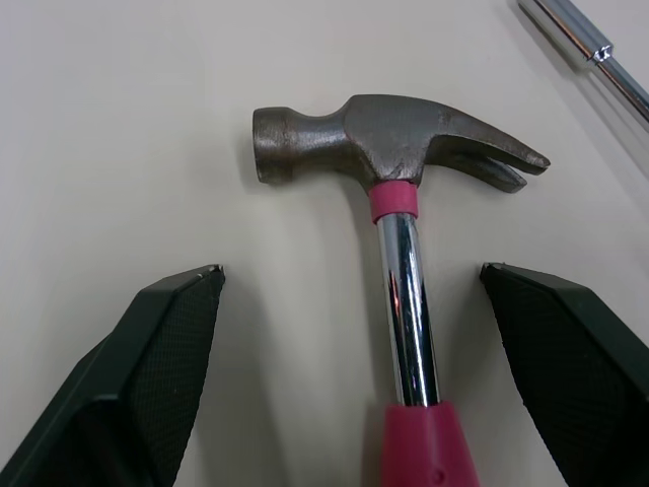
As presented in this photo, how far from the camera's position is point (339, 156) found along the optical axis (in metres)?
0.10

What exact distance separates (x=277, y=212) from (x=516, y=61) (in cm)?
9.5

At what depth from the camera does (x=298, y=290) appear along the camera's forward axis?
4.14 inches

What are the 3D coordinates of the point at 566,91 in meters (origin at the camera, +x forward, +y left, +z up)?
(0.126, -0.079, 0.049)

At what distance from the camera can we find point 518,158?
104 mm

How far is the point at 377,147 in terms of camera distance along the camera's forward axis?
0.10 m

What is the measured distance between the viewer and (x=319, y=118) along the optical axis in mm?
103

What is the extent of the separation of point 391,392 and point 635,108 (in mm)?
112

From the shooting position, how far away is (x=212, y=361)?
9.9 centimetres

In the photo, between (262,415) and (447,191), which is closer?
(262,415)

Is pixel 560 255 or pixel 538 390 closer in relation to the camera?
pixel 538 390

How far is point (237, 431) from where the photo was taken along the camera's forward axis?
9.3 cm

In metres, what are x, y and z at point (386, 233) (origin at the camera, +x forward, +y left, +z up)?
(0.097, -0.016, 0.002)

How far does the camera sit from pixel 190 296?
0.08 meters

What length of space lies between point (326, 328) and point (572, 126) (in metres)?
0.10

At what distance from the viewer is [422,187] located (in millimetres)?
115

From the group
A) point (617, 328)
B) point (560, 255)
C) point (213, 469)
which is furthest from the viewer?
point (560, 255)

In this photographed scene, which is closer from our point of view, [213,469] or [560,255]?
[213,469]

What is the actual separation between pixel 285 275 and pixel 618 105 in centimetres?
11.7

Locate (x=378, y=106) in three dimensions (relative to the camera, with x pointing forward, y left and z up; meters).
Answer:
(0.103, -0.015, 0.036)

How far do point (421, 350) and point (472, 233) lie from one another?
4.2 centimetres

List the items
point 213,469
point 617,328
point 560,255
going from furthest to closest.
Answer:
1. point 560,255
2. point 213,469
3. point 617,328

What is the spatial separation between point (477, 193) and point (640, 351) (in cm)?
6.4
